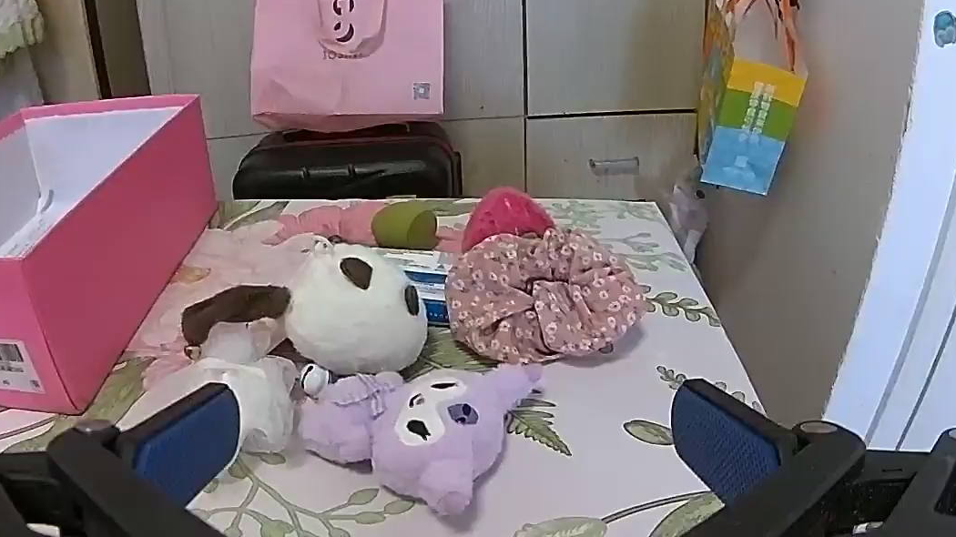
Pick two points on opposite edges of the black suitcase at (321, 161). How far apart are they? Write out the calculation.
True size ≈ 35.4 cm
Edge pixels: (241, 162), (459, 160)
Size in the image = √((459 − 241)² + (162 − 160)²) = 218 px
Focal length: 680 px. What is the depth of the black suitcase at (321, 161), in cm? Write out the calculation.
Distance = focal length × true size ÷ size in the image = 680 × 35.4 ÷ 218 = 110.4 cm
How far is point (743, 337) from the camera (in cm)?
105.5
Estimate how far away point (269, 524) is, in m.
0.285
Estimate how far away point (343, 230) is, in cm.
54.9
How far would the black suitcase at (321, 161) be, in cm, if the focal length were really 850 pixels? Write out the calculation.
Distance = focal length × true size ÷ size in the image = 850 × 35.4 ÷ 218 = 138.0 cm
